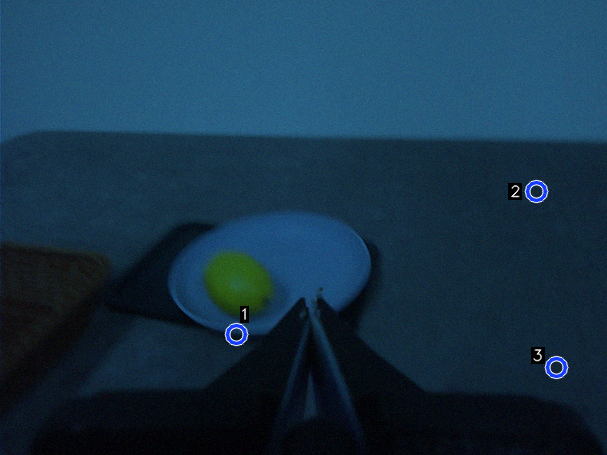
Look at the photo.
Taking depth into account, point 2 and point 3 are 29.7 cm apart.
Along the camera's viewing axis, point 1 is 39.8 cm out.
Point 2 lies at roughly 57.0 cm from the camera.
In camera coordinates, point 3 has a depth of 34.1 cm.
